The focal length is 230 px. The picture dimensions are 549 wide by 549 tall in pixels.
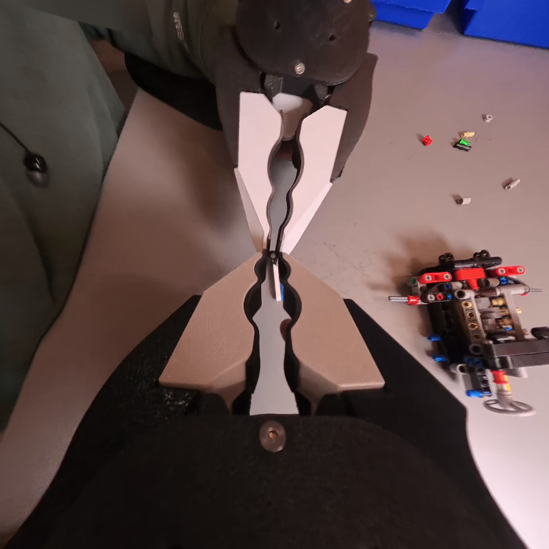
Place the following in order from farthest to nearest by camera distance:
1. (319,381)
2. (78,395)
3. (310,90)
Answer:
(78,395) > (310,90) > (319,381)

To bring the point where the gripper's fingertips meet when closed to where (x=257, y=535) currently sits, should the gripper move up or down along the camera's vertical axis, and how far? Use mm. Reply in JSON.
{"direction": "down", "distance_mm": 57}

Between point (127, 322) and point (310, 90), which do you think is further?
point (127, 322)

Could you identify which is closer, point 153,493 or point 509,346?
point 153,493

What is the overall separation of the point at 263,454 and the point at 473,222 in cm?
28.9

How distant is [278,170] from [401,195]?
0.13 metres

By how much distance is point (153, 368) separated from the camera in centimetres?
6.7

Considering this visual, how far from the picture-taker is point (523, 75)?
29.1 cm

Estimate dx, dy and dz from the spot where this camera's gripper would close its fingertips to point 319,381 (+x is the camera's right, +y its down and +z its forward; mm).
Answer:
(13, 45, -86)

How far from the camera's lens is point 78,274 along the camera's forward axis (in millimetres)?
205

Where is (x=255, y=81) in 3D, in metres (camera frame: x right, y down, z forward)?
(-0.011, -0.110, 0.131)

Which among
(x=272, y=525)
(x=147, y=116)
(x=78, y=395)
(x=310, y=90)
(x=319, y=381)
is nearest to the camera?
(x=272, y=525)

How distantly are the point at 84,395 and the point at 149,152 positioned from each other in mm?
232

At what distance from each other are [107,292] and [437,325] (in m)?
0.29

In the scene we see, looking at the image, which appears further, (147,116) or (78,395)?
(147,116)

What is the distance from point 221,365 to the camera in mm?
68

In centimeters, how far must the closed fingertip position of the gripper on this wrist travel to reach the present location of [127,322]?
14.3

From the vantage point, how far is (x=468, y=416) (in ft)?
0.61

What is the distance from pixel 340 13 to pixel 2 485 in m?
0.37

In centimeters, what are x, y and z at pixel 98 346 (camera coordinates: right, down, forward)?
(-14.4, 5.9, 18.9)

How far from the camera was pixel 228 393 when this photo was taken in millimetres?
69

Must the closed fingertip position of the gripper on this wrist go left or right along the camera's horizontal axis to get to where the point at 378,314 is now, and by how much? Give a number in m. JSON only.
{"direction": "right", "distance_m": 0.093}

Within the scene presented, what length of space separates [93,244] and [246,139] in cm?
17.7

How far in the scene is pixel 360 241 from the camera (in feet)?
0.73

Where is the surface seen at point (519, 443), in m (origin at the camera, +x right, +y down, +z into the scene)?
(0.193, 0.133, 0.181)

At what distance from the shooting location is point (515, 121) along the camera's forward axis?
0.27 m

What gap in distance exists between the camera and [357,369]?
6.8cm
